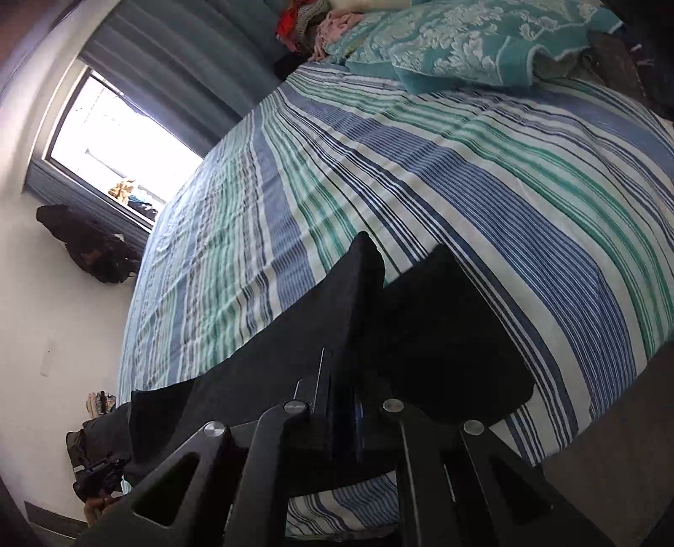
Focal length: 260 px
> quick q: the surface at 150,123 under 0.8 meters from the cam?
No
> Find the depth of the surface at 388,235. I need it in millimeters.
256 millimeters.
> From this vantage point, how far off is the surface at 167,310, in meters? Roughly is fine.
Around 0.56 meters.
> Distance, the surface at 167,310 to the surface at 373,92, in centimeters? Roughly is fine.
They're about 73 centimeters apart.
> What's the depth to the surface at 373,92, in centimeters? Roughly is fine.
45 centimeters or so.
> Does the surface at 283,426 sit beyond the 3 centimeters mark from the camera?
Yes
